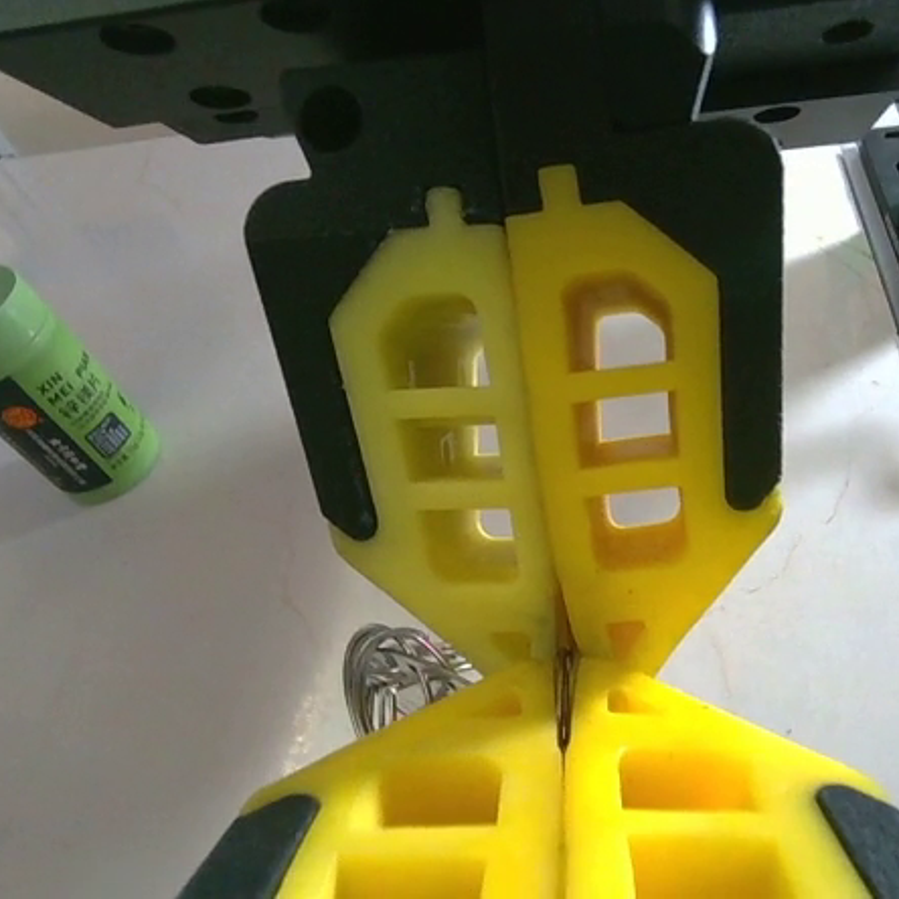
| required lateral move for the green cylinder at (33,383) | left |
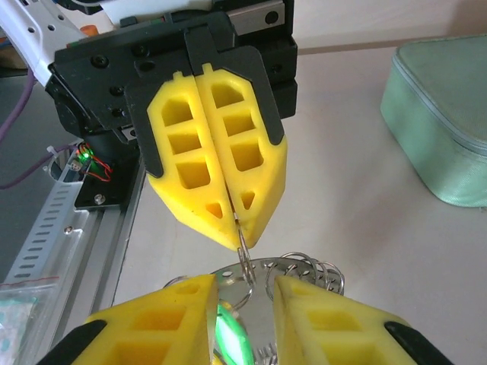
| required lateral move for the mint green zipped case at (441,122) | right |
